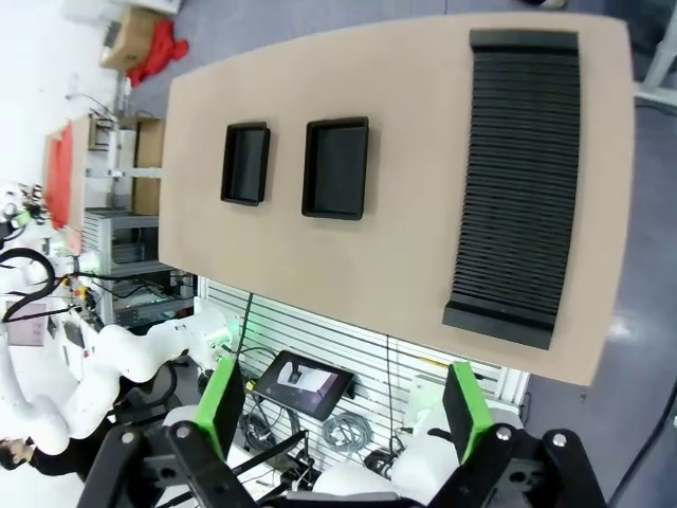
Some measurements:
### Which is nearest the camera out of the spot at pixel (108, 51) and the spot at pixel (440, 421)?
the spot at pixel (440, 421)

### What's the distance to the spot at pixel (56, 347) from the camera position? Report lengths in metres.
2.58 meters

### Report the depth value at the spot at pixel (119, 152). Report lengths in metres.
2.25 meters

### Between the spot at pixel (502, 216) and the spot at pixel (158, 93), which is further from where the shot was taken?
the spot at pixel (158, 93)

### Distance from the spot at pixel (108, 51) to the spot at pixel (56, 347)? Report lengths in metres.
2.57 meters

